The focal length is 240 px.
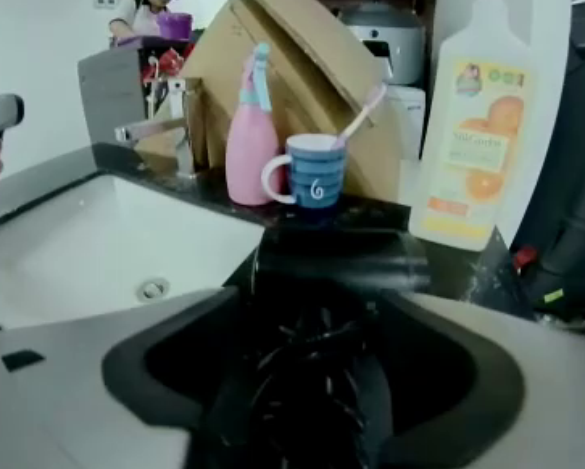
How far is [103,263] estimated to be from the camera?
1.479 feet

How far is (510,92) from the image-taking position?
13.8 cm

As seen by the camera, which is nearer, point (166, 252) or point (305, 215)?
point (305, 215)

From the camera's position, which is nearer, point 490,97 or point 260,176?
point 490,97

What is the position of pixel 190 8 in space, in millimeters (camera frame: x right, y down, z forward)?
(-1298, -2562, 1989)

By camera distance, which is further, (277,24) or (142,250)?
(142,250)

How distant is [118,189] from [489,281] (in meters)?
0.650

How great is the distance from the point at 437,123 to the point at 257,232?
0.247 m

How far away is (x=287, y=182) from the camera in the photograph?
33.3cm

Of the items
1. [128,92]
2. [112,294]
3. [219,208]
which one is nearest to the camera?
[219,208]

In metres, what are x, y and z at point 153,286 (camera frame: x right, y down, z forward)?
(-0.258, 0.105, 0.439)

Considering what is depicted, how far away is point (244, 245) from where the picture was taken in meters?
0.342

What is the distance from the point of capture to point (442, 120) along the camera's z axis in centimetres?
18.6

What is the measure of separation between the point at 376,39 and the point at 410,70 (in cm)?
23.4

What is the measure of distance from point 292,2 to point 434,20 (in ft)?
6.674

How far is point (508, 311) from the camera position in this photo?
17.9cm

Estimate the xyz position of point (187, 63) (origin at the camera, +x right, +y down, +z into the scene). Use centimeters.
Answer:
(-18.7, -27.8, 33.0)

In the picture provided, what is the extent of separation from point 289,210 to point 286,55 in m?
0.205

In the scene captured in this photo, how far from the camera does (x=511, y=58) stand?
4.75 inches

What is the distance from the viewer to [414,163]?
0.726 m

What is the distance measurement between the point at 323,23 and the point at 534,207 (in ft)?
2.300

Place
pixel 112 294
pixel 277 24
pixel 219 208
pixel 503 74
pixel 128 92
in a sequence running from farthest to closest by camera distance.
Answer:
pixel 128 92, pixel 112 294, pixel 219 208, pixel 277 24, pixel 503 74

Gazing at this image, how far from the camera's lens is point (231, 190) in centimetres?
34.3
